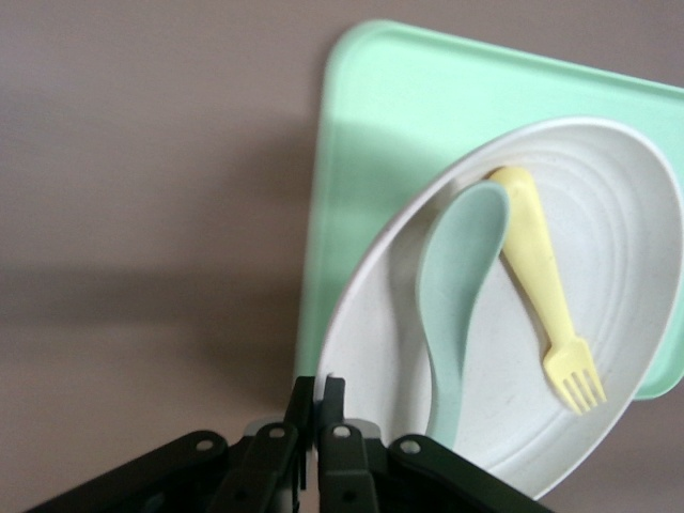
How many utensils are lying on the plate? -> There are two utensils on the plate.
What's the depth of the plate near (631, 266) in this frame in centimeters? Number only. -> 20.2
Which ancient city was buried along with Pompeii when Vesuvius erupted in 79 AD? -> Herculaneum
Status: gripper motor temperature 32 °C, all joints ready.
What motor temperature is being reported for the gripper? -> The gripper motor temperature is reported as 32 °C.
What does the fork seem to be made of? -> The fork seems to be made of plastic.
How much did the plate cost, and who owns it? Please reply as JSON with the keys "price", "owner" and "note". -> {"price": null, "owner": null, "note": "The photo can't show what the plate cost or who owns it."}
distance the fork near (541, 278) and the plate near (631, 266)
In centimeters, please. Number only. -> 5.4
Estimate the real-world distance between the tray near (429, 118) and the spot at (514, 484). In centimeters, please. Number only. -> 21.6
